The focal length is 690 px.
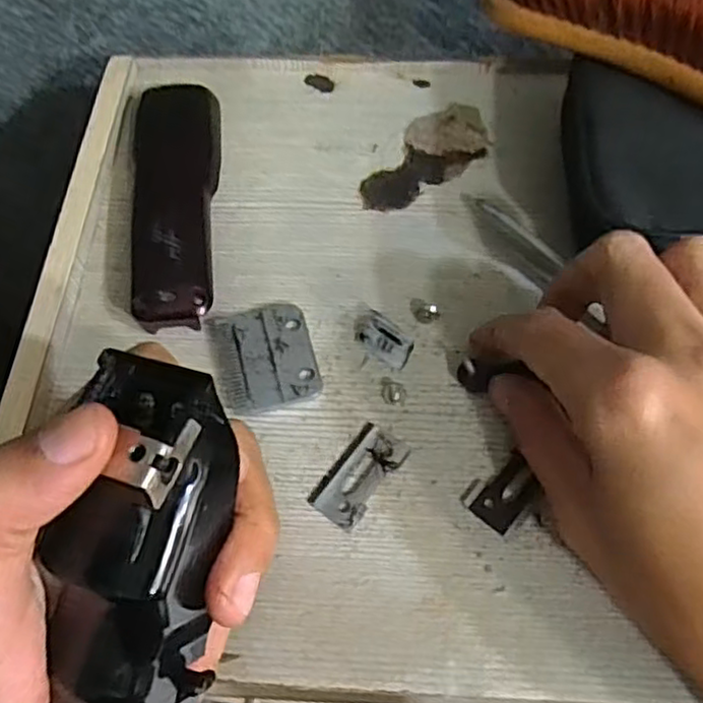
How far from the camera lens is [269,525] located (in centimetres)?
19.3

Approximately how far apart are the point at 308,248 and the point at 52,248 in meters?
0.113

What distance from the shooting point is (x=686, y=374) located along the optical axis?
193 mm

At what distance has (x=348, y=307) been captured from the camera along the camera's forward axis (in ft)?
0.987

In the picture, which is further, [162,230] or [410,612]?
[162,230]

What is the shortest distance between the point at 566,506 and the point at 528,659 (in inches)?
2.23

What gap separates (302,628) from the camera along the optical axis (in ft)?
0.796

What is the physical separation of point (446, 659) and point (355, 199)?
0.201 meters

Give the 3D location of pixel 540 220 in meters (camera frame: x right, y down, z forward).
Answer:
(0.087, -0.060, 0.317)

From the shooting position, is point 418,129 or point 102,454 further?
point 418,129

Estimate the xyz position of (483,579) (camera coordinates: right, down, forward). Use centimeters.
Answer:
(4.7, 8.1, 24.7)

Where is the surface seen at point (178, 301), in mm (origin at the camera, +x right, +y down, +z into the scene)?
(-73, -21, 293)

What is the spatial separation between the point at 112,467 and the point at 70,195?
0.197 m

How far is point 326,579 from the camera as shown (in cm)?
25.0

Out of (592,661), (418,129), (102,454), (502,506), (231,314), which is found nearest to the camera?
(102,454)

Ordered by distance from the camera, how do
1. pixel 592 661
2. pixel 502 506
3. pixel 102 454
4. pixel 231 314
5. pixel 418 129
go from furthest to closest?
pixel 418 129 > pixel 231 314 > pixel 502 506 > pixel 592 661 > pixel 102 454

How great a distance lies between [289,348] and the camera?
29.0 cm

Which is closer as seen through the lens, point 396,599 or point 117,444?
point 117,444

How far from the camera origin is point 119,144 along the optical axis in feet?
1.130

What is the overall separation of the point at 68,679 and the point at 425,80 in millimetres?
308

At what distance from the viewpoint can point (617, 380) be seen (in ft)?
0.632

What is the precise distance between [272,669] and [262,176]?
0.218m

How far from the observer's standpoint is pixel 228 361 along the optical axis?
28.7 centimetres
